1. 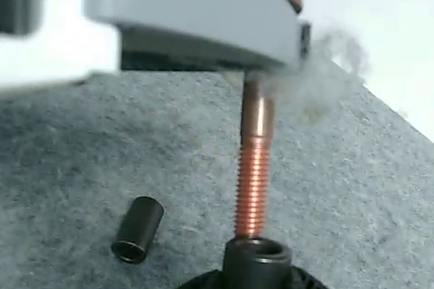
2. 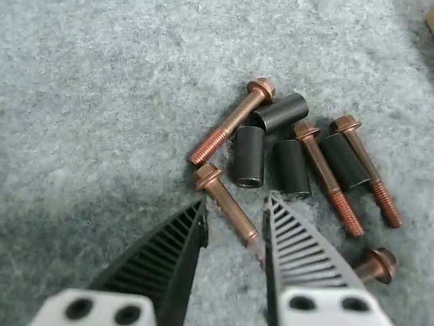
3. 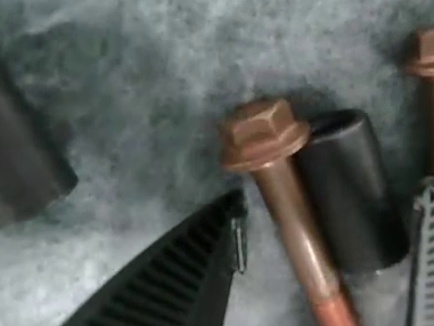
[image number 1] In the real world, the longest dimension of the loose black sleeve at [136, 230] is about 4 centimeters.
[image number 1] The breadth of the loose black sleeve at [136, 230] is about 2 centimeters.
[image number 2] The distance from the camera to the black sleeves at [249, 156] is 17 centimeters.
